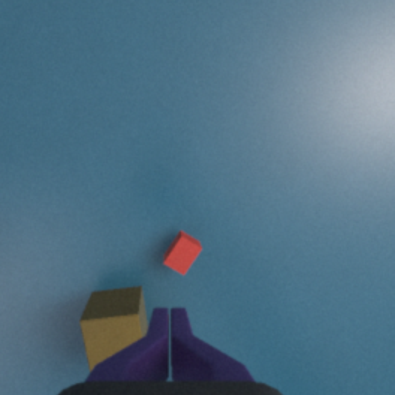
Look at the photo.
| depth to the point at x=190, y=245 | 11 in. |
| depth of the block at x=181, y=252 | 11 in. |
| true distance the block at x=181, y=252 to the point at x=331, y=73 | 7 in. |
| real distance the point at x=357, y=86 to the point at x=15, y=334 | 13 in. |
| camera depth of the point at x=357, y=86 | 11 in. |
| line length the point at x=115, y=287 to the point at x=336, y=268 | 7 in. |
